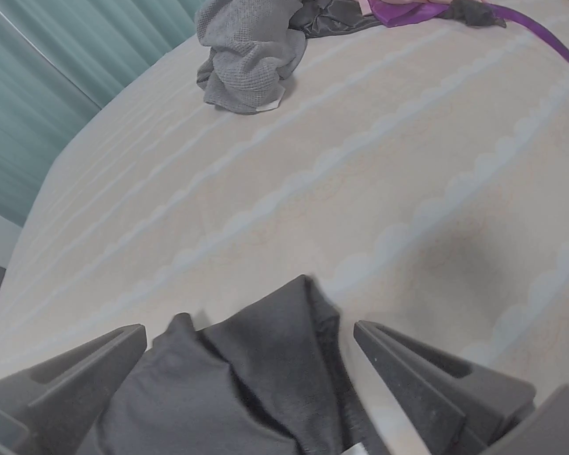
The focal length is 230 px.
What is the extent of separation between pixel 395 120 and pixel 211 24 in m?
0.263

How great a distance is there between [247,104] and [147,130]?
248 millimetres

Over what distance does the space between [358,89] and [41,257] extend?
0.642m

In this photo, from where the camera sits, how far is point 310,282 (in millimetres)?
133

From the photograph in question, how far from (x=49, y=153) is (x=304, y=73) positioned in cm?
197.9

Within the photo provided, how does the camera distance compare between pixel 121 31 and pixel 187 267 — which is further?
pixel 121 31

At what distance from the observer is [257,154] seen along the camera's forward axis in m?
0.204

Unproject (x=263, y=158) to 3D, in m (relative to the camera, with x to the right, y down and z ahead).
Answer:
(-0.018, -0.062, 0.199)

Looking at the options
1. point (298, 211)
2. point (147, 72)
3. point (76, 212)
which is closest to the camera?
point (298, 211)

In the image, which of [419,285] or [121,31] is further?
[121,31]

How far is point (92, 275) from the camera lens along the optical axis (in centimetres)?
22.0

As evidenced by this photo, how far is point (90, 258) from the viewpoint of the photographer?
23.8 cm

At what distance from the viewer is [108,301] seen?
19.0 centimetres

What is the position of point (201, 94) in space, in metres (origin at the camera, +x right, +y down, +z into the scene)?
(-0.131, -0.221, 0.325)

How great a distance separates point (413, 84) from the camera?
0.581 feet

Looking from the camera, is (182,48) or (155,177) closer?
(155,177)

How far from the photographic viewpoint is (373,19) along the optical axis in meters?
0.247

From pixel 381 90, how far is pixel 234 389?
26.1cm

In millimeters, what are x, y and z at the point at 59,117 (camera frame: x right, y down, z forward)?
(-1462, -728, 946)

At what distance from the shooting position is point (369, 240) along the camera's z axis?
0.136 m

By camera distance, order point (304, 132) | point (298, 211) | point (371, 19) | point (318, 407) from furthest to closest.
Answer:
point (371, 19), point (304, 132), point (298, 211), point (318, 407)

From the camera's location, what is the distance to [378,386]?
0.101 meters

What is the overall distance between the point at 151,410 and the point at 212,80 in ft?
1.152
